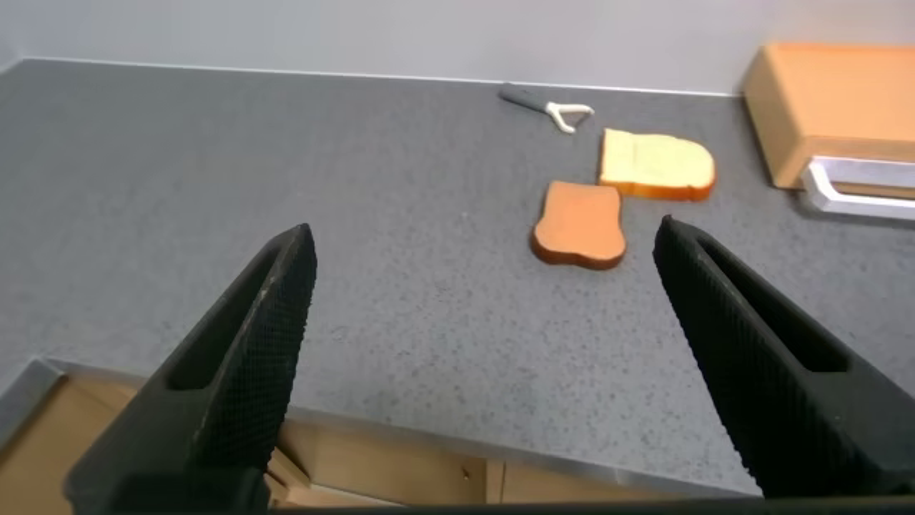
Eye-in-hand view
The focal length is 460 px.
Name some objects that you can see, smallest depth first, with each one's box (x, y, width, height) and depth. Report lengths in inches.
- brown bread slice: [532, 182, 94, 88], 19.6 in
- wooden box: [743, 43, 172, 154], 20.9 in
- yellow bread slice: [599, 129, 116, 71], 21.8 in
- gray peeler: [499, 83, 96, 50], 27.3 in

